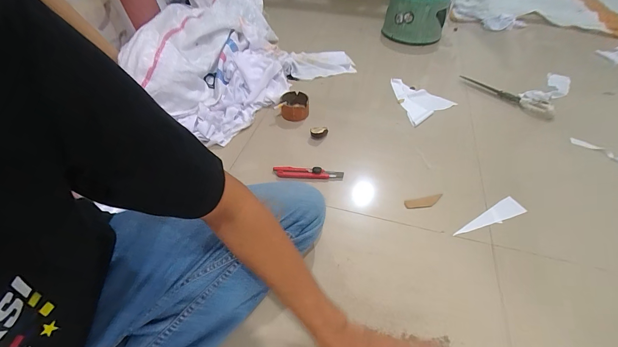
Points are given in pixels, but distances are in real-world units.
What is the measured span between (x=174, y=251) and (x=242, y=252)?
4.69 inches

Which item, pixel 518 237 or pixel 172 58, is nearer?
pixel 518 237

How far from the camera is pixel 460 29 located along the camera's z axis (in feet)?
4.713

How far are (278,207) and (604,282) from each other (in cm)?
63.4

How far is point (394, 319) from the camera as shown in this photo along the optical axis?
49.1cm

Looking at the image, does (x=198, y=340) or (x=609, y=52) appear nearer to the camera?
(x=198, y=340)

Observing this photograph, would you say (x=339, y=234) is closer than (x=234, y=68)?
Yes

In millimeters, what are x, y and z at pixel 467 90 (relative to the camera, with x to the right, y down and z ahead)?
(552, -290, 1013)

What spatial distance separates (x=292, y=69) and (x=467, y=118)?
0.598 m

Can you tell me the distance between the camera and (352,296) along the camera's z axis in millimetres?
521

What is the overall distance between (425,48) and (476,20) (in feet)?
1.532

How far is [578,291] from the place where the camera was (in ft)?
1.788

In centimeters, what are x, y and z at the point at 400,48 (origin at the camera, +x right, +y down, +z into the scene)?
(39.1, -53.7, 124.1)

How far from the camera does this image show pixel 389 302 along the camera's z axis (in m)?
0.513

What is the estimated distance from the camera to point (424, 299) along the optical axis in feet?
1.695

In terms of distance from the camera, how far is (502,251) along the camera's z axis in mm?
590

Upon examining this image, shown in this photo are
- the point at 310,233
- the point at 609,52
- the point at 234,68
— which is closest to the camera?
the point at 310,233

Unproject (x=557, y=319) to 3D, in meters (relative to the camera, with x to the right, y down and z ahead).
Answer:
(0.443, 0.260, 0.517)

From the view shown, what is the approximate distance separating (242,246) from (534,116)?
3.225 ft

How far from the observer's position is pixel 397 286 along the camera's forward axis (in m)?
0.534

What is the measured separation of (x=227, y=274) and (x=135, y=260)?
0.128m

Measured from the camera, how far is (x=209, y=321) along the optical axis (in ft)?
1.398

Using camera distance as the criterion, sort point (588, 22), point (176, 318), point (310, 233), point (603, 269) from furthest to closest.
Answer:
point (588, 22) → point (603, 269) → point (310, 233) → point (176, 318)
